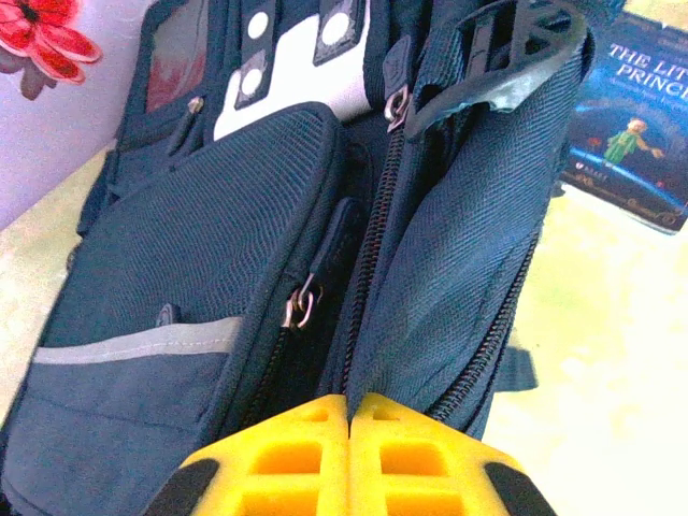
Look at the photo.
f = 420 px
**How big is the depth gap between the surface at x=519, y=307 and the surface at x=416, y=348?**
Roughly 21 cm.

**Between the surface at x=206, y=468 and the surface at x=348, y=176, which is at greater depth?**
It would be the surface at x=348, y=176.

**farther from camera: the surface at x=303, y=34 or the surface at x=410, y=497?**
The surface at x=303, y=34, by depth.

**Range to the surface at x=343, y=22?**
It's about 18 cm away.

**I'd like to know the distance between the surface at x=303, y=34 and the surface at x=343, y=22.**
Roughly 3 cm.

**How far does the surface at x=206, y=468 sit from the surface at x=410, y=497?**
About 3 cm, straight-line.

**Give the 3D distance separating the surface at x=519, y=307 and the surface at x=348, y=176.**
I'd say 21 cm.

